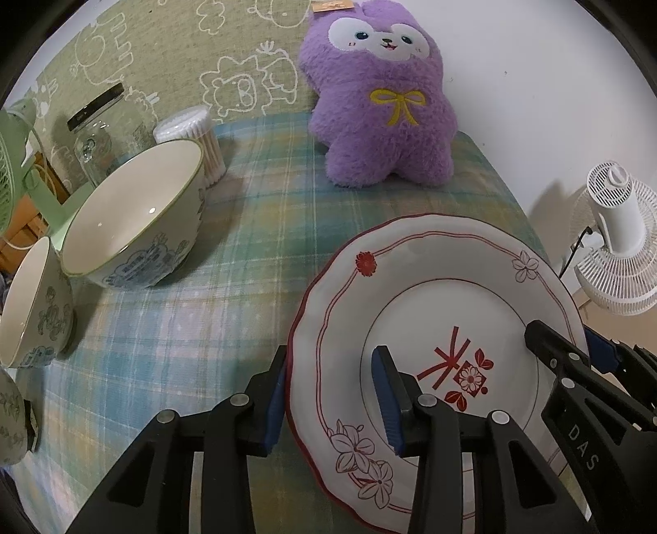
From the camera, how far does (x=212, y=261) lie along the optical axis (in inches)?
6.67

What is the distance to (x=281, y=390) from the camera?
0.091m

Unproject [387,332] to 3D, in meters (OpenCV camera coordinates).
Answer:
(0.031, 0.025, 0.134)

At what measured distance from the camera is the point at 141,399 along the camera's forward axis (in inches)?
4.68

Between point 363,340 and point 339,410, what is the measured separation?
0.135 feet

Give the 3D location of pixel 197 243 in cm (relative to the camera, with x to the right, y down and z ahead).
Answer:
(-10.6, -3.4, 17.9)

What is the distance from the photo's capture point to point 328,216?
0.612 feet

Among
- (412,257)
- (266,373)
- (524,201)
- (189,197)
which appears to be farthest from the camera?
(524,201)

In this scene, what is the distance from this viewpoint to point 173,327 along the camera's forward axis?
144 millimetres

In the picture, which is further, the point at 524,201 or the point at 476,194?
the point at 524,201

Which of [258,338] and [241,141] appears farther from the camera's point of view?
[241,141]

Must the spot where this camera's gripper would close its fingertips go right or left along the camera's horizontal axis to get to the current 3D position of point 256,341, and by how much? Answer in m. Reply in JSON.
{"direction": "left", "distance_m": 0.044}

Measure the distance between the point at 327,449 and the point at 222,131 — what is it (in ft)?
1.144

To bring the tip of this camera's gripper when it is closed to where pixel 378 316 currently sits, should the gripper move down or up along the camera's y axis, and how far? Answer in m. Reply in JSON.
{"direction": "up", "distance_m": 0.018}

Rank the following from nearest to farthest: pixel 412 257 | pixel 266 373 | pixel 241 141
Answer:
pixel 266 373 < pixel 412 257 < pixel 241 141

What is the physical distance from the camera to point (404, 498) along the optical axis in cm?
7.4

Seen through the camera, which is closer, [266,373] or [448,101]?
[266,373]

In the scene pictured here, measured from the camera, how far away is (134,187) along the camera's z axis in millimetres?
145

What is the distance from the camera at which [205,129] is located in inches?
6.73

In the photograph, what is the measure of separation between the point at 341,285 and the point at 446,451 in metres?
0.089

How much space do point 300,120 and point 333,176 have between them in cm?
13.7

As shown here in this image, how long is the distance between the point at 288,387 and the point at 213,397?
62mm

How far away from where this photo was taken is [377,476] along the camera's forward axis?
3.23 inches

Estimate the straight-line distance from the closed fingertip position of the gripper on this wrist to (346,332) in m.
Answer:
0.017

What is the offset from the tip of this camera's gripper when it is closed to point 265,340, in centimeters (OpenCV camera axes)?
(-3.8, -0.4, 1.0)

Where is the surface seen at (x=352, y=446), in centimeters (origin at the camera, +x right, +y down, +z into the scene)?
(0.9, 6.7, 9.0)

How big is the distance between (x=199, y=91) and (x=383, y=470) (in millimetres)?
406
